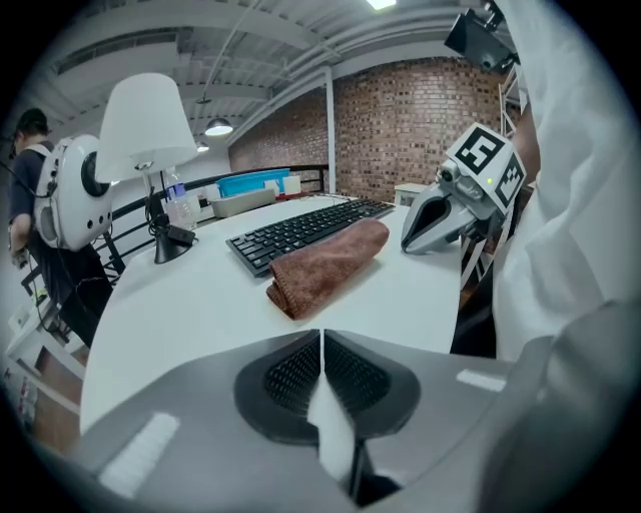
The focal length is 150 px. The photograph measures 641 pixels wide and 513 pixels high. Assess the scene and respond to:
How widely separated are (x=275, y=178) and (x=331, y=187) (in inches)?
68.35

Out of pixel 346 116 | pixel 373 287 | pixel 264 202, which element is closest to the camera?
pixel 373 287

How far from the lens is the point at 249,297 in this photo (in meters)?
0.15

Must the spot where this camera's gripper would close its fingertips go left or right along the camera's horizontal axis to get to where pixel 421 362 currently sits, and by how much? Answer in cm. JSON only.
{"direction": "right", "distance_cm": 3.5}

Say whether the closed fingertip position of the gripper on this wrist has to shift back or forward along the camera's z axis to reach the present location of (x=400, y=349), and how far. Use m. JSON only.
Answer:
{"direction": "back", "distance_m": 0.045}

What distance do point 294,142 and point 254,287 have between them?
130.80 inches

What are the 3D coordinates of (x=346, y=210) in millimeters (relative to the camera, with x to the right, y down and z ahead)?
(62, -110, 353)

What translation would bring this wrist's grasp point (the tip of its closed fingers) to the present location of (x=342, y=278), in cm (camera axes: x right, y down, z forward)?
(1.4, -3.1, 4.0)

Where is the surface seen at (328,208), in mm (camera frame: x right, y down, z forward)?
(20, -120, 373)

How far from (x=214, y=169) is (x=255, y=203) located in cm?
548.3

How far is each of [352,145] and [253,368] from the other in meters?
2.54

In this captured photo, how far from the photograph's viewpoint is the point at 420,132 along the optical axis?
1.29m

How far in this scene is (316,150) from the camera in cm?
231.5

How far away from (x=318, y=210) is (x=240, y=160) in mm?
5492

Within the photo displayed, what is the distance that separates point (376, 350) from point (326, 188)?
265.5cm

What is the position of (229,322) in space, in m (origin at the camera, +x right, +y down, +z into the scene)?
(-0.085, 0.062, 0.123)

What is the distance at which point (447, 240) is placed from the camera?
18.4 centimetres

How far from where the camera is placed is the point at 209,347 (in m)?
0.10

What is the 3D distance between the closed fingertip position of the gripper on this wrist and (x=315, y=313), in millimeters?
25

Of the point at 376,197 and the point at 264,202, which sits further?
the point at 376,197

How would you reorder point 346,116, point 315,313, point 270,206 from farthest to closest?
point 346,116 > point 270,206 > point 315,313

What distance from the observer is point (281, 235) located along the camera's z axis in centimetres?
24.3

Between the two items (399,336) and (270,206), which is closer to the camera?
(399,336)

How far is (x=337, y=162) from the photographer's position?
7.080ft

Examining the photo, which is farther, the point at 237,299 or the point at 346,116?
the point at 346,116

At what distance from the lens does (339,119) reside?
182.9 cm

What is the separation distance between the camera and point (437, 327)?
0.11m
